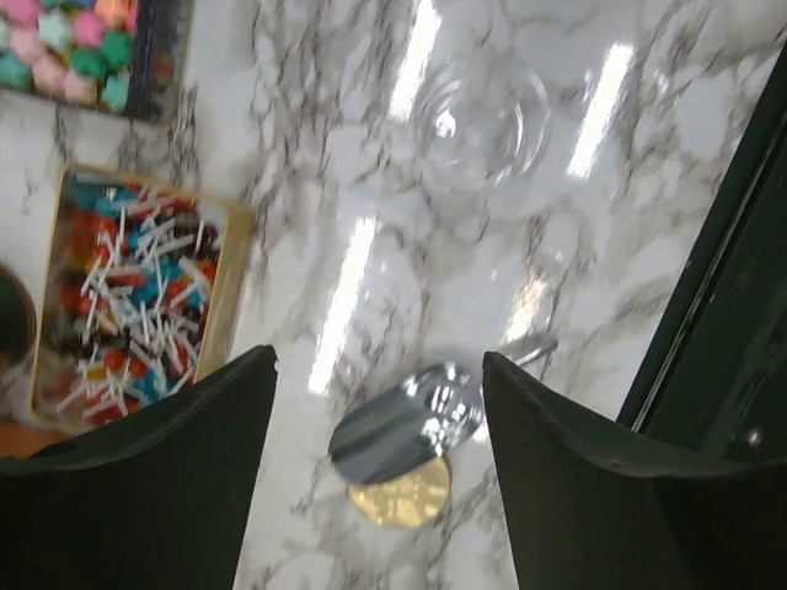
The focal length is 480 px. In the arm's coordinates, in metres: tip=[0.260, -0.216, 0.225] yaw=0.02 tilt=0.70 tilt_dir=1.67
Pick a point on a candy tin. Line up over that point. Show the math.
Candy tin: at (149, 257)
Going straight down, the gripper lands at: (408, 275)
Offset right in the picture ≈ -0.185 m
Offset up in the picture ≈ 0.016 m
Picture right, in the arm's axes = (cos(yaw), sin(yaw)) = (cos(0.02), sin(0.02)) = (1.000, 0.020)
Picture up, in the arm's axes = (-sin(yaw), cos(yaw)) = (-0.020, 1.000)
Move = offset right × picture right + offset up × picture up = -0.185 × (1.000, 0.020) + 0.016 × (-0.020, 1.000) = (-0.185, 0.012) m
Target = tip + move = (0.260, -0.216) + (-0.185, 0.012) = (0.075, -0.204) m
Distance to move = √((-0.185)² + 0.012²) = 0.185 m
Lined up to begin with (within 0.02 m)? 0.185 ≥ 0.02, so no
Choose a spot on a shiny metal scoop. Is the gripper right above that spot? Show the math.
Shiny metal scoop: at (424, 417)
Going straight down, the gripper lands at: (408, 275)
Offset right in the picture ≈ 0.013 m
Offset up in the picture ≈ -0.105 m
Picture right, in the arm's axes = (cos(yaw), sin(yaw)) = (cos(0.02), sin(0.02)) = (1.000, 0.020)
Picture up, in the arm's axes = (-sin(yaw), cos(yaw)) = (-0.020, 1.000)
Move = offset right × picture right + offset up × picture up = 0.013 × (1.000, 0.020) + (-0.105) × (-0.020, 1.000) = (0.015, -0.105) m
Target = tip + move = (0.260, -0.216) + (0.015, -0.105) = (0.275, -0.321) m
Distance to move = √(0.015² + (-0.105)²) = 0.106 m
Lined up (within 0.02 m)? 0.106 ≥ 0.02, so no
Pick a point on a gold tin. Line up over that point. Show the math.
Gold tin: at (402, 503)
Going straight down, the gripper lands at: (408, 275)
Offset right in the picture ≈ -0.005 m
Offset up in the picture ≈ -0.183 m
Picture right, in the arm's axes = (cos(yaw), sin(yaw)) = (cos(0.02), sin(0.02)) = (1.000, 0.020)
Picture up, in the arm's axes = (-sin(yaw), cos(yaw)) = (-0.020, 1.000)
Move = offset right × picture right + offset up × picture up = -0.005 × (1.000, 0.020) + (-0.183) × (-0.020, 1.000) = (-0.001, -0.183) m
Target = tip + move = (0.260, -0.216) + (-0.001, -0.183) = (0.259, -0.399) m
Distance to move = √((-0.001)² + (-0.183)²) = 0.183 m
Lined up to begin with (within 0.02 m)? 0.183 ≥ 0.02, so no
